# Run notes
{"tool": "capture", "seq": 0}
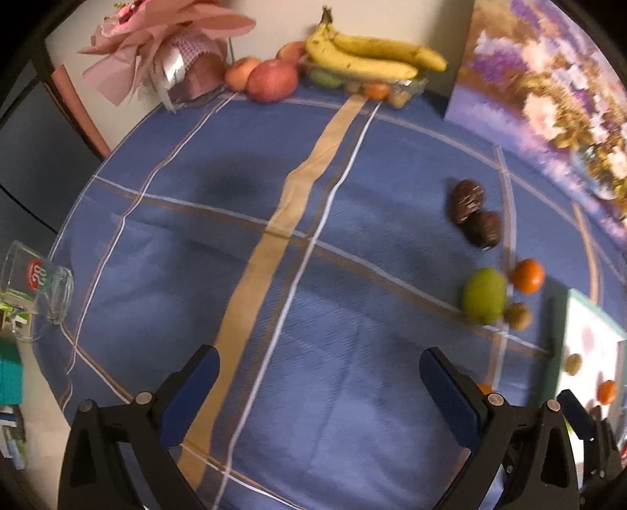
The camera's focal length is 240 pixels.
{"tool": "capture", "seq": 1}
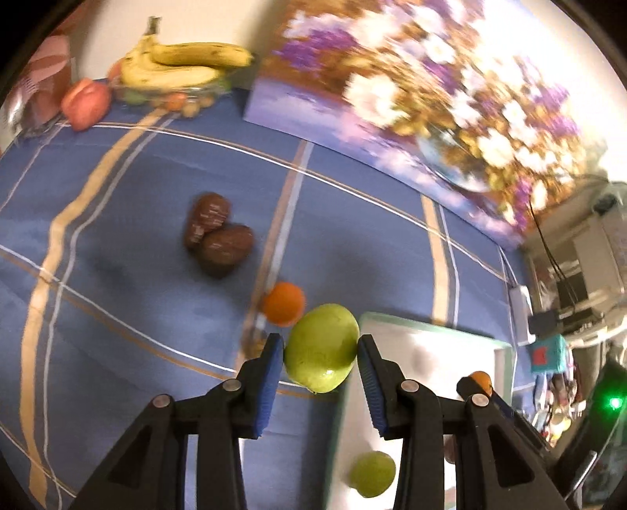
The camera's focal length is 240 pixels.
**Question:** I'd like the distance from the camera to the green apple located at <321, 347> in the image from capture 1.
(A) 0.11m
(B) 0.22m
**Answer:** (A)

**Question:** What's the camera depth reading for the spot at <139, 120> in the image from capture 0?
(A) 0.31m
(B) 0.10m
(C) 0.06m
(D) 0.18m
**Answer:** (A)

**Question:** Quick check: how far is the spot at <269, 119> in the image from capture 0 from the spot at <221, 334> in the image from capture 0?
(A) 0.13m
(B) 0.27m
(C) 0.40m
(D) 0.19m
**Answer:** (B)

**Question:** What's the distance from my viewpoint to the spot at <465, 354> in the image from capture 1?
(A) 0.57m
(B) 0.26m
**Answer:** (B)

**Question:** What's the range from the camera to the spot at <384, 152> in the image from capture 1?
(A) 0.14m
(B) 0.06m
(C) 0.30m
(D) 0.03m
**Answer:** (C)

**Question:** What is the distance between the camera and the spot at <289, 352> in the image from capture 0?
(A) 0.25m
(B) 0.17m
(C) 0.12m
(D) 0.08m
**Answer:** (B)

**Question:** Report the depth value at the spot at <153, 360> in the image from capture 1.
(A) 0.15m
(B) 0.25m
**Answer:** (A)

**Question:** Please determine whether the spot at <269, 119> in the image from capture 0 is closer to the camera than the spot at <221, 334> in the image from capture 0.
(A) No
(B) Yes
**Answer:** (A)

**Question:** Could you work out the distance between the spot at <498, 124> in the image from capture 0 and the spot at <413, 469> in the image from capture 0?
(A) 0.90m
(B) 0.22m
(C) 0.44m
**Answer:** (C)

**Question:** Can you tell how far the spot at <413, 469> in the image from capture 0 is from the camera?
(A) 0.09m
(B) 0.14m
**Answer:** (B)

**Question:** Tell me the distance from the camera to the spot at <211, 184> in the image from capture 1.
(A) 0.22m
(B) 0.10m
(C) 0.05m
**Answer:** (A)

